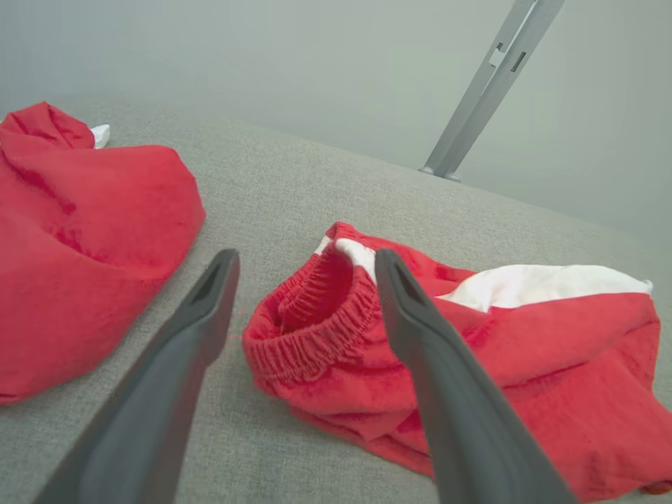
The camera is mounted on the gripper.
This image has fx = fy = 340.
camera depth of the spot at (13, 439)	14 cm
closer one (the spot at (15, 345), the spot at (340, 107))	the spot at (15, 345)
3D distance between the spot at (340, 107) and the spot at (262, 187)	44 cm
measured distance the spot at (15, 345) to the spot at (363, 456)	17 cm
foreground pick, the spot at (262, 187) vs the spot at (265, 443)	the spot at (265, 443)
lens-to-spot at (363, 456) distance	18 cm
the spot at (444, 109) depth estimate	69 cm
